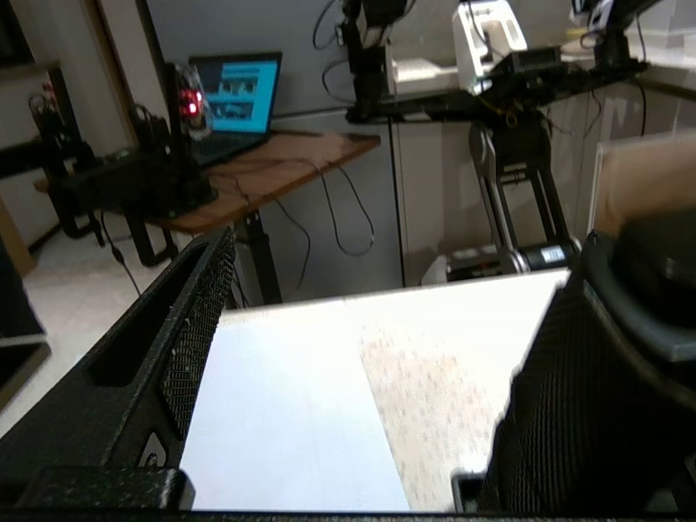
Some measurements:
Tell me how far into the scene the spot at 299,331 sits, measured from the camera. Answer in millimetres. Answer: 375 mm
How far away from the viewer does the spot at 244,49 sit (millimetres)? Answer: 1363 mm
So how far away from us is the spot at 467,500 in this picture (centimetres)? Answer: 22.2 cm
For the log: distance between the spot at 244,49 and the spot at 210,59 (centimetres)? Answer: 14.3 cm
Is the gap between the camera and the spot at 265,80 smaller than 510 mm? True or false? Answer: false
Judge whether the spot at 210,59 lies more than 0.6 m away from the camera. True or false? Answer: true
